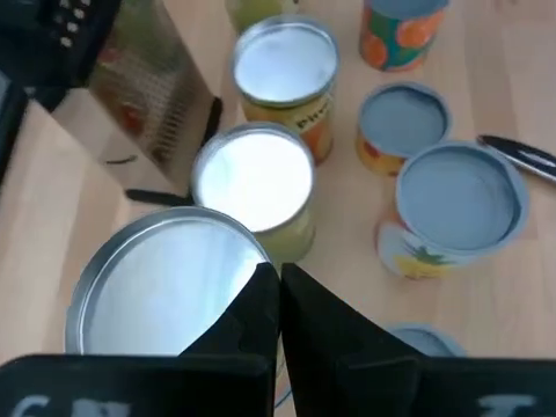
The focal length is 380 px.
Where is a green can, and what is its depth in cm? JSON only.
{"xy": [401, 22], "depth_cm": 27.8}
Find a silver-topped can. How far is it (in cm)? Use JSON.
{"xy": [285, 56], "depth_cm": 23.0}
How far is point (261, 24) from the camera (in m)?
0.24
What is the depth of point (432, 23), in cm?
28.5
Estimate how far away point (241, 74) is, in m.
0.23
